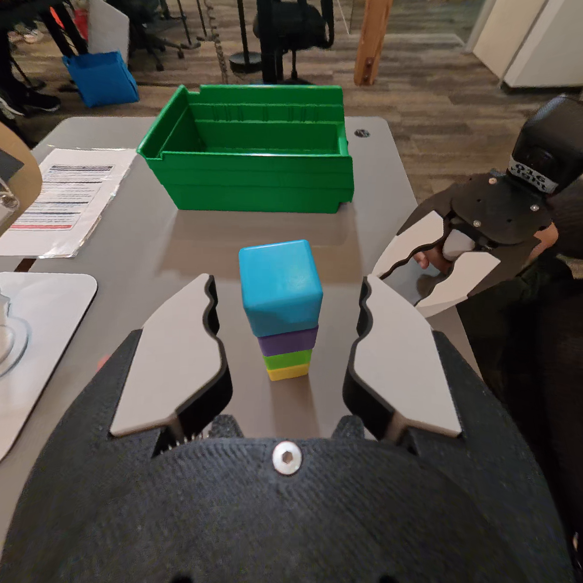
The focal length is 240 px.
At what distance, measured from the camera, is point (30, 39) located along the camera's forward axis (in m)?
3.162

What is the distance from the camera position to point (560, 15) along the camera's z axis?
5.962 feet

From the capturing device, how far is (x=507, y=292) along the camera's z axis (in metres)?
0.354

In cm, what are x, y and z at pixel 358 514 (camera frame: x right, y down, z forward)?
(1.2, 3.9, 4.3)

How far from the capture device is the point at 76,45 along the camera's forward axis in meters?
2.189

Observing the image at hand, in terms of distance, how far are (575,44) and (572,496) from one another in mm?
3377

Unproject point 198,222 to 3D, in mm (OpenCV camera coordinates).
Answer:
(-149, -112, 394)

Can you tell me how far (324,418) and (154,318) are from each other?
209mm

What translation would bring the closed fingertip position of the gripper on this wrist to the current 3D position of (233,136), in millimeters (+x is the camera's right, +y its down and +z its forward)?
(-112, -295, 337)

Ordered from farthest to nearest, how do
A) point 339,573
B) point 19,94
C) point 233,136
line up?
point 19,94 → point 233,136 → point 339,573

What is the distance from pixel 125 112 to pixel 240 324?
2.759m

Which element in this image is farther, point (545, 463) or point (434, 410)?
point (545, 463)

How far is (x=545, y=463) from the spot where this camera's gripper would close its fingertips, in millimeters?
331

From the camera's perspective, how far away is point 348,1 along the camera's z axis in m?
3.763

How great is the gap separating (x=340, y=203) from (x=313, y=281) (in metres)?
0.329

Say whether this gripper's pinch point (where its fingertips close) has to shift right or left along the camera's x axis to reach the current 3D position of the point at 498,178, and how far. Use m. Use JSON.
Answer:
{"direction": "right", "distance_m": 0.188}

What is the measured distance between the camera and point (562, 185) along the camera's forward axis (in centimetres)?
17.9

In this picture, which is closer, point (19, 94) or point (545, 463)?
point (545, 463)

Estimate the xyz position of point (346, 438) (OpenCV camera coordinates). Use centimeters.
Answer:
(1.3, 3.4, 5.7)

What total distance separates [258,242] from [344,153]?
19.9cm

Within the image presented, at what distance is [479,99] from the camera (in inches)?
85.98

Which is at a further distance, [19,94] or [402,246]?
[19,94]

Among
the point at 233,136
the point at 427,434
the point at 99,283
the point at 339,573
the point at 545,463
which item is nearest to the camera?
the point at 339,573

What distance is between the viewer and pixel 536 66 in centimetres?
205.3

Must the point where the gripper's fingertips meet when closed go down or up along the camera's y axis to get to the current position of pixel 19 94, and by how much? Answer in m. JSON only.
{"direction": "up", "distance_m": 1.607}

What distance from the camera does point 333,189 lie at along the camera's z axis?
0.355 m

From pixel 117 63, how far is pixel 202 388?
9.969 feet
